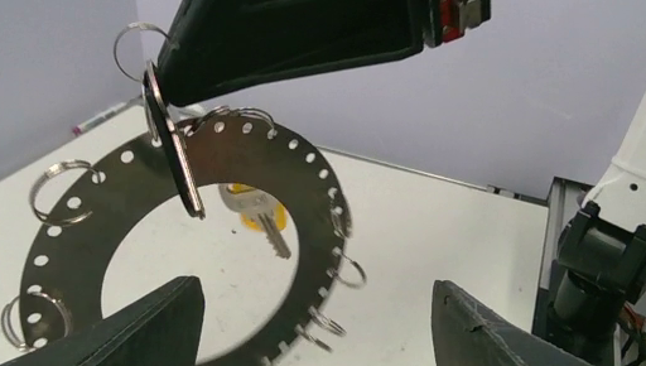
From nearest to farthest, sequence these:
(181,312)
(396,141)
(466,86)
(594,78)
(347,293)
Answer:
(181,312) → (347,293) → (594,78) → (466,86) → (396,141)

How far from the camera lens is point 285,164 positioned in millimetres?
189

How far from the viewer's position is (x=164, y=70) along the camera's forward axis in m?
0.166

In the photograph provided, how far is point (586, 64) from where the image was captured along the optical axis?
72.7 cm

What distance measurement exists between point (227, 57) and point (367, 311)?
0.447 meters

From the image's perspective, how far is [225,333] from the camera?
0.533 meters

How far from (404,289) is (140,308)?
513 mm

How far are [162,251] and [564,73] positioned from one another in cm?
57.3

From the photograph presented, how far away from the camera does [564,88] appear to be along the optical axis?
751 mm

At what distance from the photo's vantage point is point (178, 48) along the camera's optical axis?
0.534ft

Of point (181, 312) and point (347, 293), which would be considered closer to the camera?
point (181, 312)

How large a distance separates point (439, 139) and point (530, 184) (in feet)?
0.511

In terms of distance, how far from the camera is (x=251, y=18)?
0.161 meters

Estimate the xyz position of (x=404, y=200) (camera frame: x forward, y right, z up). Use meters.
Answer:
(0.759, 0.114, -0.025)

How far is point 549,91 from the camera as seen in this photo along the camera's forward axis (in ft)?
2.499

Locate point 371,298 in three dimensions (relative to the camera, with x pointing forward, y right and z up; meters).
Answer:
(0.589, 0.053, -0.126)

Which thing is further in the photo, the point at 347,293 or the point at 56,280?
the point at 347,293
